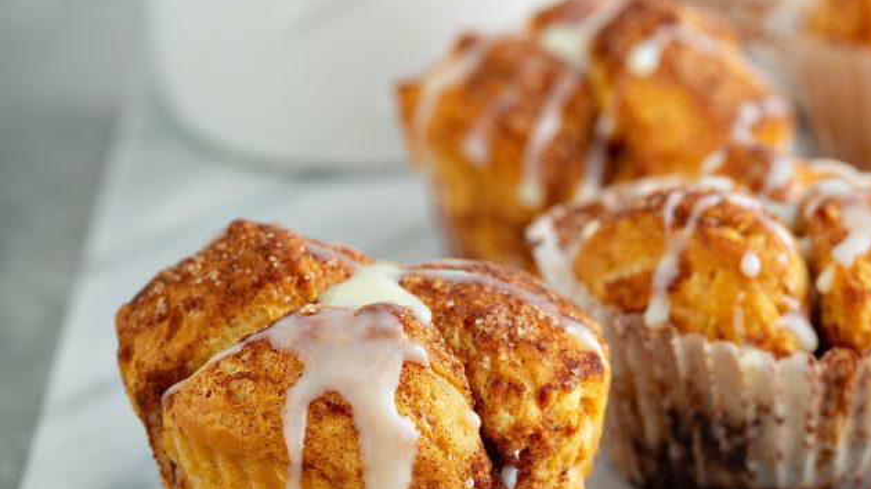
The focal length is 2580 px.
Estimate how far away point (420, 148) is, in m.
0.477
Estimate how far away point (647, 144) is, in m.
0.460
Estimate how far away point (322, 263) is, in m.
0.384
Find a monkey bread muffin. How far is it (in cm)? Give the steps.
Pixel: (362, 424)
Edges: (122, 362), (582, 482)
Size in pixels = √((582 - 122)² + (482 - 362)²) = 475 px
True size ≈ 6.8 cm
Depth = focal length · true size / size in pixels = 2580 · 6.8 / 475 = 36.9 cm
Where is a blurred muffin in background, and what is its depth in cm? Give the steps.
Pixel: (578, 111)
Edges: (415, 160), (744, 58)
Size in pixels = √((744 - 415)² + (160 - 58)²) = 344 px
True size ≈ 6.3 cm
Depth = focal length · true size / size in pixels = 2580 · 6.3 / 344 = 47.2 cm
